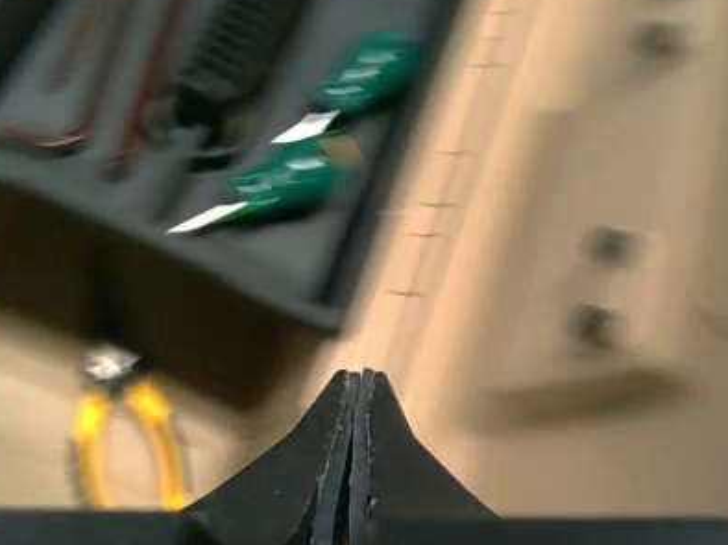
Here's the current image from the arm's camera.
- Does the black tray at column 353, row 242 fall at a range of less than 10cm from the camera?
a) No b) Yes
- a
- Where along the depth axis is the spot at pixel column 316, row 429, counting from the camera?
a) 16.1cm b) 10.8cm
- b
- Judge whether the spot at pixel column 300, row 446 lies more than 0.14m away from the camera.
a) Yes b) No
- b
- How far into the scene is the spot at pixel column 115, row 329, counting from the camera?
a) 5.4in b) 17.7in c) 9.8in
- b
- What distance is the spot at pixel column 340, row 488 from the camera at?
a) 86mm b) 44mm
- a
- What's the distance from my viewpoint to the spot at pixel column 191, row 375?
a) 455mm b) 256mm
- a
